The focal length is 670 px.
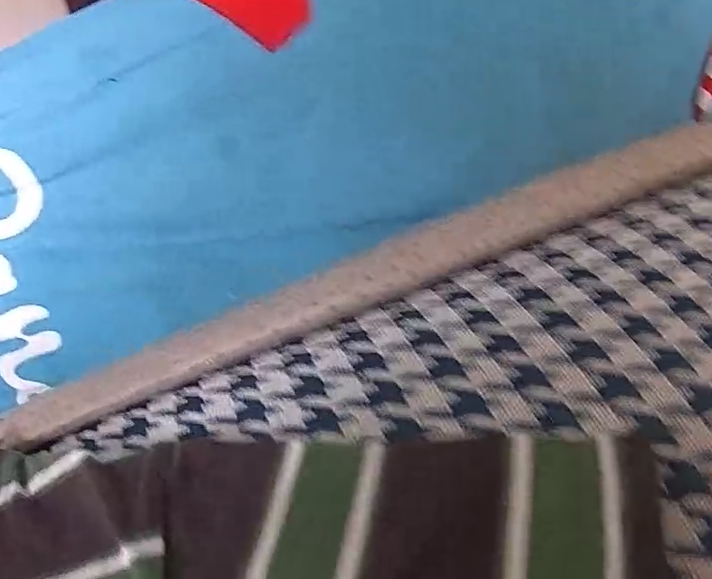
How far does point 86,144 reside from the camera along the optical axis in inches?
11.27

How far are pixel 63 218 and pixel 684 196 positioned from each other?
11.72 inches

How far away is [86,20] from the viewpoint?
0.289 metres

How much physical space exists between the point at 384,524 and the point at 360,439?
0.131 feet

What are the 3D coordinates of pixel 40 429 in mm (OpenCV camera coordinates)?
(-138, 58, 268)

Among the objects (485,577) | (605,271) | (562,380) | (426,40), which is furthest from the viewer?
(426,40)

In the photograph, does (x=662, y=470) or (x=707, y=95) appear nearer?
(x=662, y=470)

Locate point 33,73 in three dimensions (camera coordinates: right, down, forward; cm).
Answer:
(-14.3, -10.8, 28.1)

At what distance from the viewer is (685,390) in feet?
0.685

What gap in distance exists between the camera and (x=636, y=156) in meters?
0.334

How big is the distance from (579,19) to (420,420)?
24.1 centimetres

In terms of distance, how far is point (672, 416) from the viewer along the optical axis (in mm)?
201

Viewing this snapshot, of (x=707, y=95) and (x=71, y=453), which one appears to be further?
(x=707, y=95)

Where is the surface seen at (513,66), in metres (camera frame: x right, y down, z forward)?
(0.081, -0.115, 0.326)

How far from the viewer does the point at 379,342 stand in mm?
271

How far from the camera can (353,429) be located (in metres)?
0.230

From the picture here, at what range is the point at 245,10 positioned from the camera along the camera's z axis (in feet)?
0.974

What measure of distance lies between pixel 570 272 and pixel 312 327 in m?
0.114

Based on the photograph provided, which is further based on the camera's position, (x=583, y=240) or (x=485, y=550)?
(x=583, y=240)

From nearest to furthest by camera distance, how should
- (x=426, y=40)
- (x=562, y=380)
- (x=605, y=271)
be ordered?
(x=562, y=380), (x=605, y=271), (x=426, y=40)

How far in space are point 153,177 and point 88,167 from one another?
0.030 metres

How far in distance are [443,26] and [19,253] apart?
22.9 cm

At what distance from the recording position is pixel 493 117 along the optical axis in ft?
1.071
